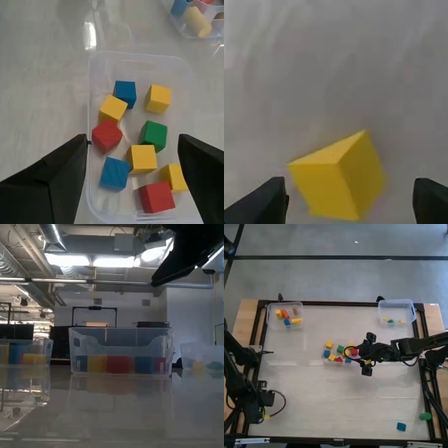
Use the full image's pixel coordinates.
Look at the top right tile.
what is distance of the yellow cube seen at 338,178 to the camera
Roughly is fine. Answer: 13 centimeters
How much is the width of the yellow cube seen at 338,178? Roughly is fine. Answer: 4 centimeters
